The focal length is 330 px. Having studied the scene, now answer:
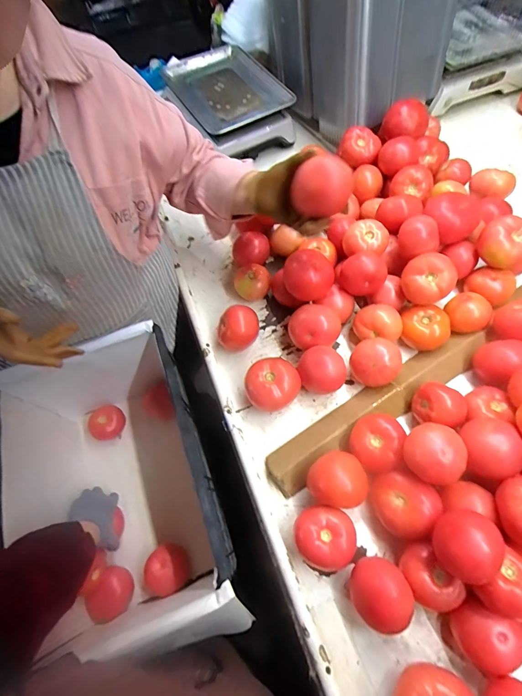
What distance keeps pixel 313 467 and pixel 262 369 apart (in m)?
0.17

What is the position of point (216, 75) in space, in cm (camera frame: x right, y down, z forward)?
(-10.9, -67.2, 82.2)

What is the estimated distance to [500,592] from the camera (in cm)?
37.6

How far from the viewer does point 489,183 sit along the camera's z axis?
0.69m

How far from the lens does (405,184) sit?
65.6 centimetres

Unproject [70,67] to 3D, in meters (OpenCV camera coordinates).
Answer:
(-0.218, -0.319, 0.380)

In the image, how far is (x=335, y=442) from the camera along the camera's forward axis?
1.746 ft

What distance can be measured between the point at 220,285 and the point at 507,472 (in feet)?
1.88

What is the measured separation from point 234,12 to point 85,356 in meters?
0.96

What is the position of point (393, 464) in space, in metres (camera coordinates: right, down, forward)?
(0.192, 0.169, 0.484)

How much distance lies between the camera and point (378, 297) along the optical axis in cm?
61.4

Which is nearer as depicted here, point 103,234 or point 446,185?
point 103,234

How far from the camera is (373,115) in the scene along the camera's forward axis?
764mm

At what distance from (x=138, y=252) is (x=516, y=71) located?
3.461 ft

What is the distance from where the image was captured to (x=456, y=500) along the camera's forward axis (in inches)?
18.09

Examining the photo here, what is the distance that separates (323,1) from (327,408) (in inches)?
31.81

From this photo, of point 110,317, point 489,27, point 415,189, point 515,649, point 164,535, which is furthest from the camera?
point 489,27

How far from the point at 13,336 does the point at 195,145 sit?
1.324 ft

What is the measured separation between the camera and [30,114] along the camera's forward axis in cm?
37.7

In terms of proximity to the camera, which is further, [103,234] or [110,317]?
[110,317]

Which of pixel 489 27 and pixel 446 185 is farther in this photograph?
pixel 489 27

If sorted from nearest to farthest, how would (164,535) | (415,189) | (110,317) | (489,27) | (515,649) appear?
(515,649) < (110,317) < (415,189) < (164,535) < (489,27)

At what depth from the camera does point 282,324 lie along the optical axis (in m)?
0.66
